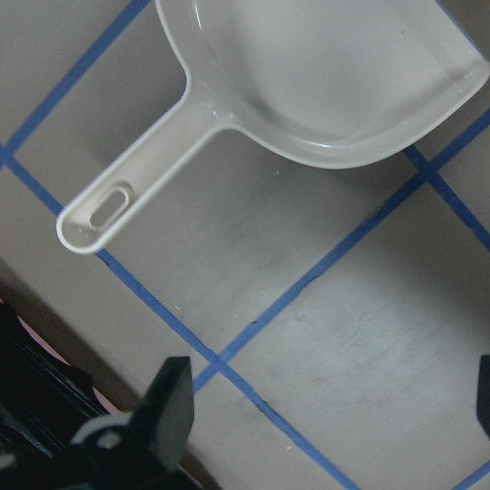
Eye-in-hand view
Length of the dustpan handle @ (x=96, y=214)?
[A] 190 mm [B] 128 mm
B

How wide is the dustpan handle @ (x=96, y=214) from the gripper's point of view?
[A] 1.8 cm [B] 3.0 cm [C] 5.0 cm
B

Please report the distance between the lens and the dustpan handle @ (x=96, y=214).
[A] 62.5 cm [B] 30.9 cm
B

